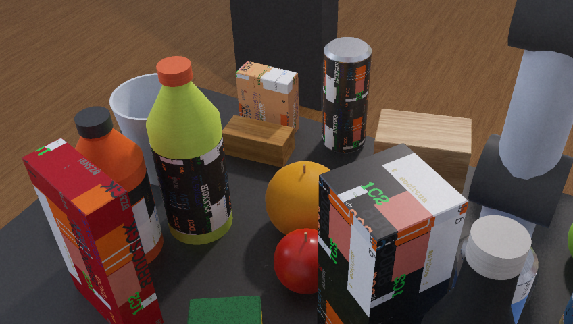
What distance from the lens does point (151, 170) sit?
0.664 m

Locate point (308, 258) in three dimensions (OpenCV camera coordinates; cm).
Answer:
(2.0, 8.6, 52.6)

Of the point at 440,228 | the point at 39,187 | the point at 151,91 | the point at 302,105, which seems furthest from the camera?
the point at 302,105

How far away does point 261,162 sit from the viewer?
2.321 ft

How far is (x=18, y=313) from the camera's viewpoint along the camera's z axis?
0.552 meters

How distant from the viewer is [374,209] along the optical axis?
1.199ft

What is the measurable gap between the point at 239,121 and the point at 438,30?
2330 millimetres

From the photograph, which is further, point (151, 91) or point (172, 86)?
point (151, 91)

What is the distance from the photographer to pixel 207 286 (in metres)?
0.570

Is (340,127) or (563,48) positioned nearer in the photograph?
(563,48)

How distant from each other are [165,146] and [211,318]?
0.513 feet

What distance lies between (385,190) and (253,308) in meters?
0.193

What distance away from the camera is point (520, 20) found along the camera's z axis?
1.239 ft

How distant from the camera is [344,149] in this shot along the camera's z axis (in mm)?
708

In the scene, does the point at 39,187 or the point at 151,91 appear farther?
the point at 151,91

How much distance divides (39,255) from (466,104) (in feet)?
6.662

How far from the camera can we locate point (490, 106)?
2.342 meters

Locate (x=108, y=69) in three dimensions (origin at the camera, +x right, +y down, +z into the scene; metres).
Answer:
(-0.798, -0.416, 2.638)

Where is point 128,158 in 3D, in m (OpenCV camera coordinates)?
(-0.140, -0.003, 0.524)

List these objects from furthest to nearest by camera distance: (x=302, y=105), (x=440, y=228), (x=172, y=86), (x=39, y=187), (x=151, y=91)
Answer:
(x=302, y=105)
(x=151, y=91)
(x=172, y=86)
(x=39, y=187)
(x=440, y=228)

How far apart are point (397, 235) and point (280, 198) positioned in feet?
0.759

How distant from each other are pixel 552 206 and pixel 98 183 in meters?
0.340

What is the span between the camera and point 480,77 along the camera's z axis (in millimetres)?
2500
